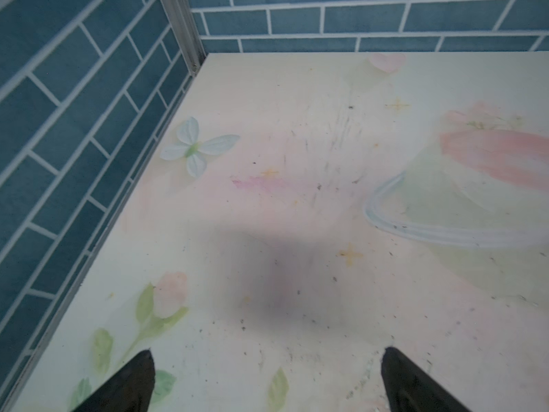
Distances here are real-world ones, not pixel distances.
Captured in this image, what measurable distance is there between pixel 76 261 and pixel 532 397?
1.638ft

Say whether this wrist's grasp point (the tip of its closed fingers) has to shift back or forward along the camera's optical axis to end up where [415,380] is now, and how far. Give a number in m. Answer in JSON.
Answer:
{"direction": "back", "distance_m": 0.023}

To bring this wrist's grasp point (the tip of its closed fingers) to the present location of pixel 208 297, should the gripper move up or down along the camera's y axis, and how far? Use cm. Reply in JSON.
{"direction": "down", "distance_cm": 3.0}

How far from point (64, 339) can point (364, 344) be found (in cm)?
30.1

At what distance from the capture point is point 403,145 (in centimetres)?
29.6

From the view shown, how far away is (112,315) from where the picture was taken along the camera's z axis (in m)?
0.23

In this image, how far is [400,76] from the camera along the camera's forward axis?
357mm

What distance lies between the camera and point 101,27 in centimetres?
33.8

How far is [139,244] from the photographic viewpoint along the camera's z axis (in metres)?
0.27

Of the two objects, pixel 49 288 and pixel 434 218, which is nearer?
pixel 434 218

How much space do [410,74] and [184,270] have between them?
15.76 inches

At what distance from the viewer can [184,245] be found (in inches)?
10.16

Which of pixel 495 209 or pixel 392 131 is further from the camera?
pixel 392 131

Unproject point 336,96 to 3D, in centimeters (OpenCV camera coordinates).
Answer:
(9.0, -14.6, 35.0)

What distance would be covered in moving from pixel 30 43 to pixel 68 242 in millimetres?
222

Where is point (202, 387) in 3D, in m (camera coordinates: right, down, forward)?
(-0.063, 0.149, 0.189)

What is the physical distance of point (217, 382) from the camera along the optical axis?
19.0 centimetres

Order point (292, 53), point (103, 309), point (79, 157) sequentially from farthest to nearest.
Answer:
point (292, 53) > point (79, 157) > point (103, 309)

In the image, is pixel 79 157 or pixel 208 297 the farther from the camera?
pixel 79 157

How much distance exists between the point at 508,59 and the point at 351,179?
0.30m

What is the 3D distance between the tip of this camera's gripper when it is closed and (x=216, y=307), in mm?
147

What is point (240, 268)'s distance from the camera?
0.24 m

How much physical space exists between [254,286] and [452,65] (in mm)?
405

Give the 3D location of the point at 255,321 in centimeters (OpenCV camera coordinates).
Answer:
(-1.8, 10.3, 21.1)

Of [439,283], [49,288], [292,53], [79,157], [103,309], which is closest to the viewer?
[439,283]

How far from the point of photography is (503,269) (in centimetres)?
21.4

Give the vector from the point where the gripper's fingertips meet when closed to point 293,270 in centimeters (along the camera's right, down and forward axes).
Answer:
(2.3, 0.5, 14.1)
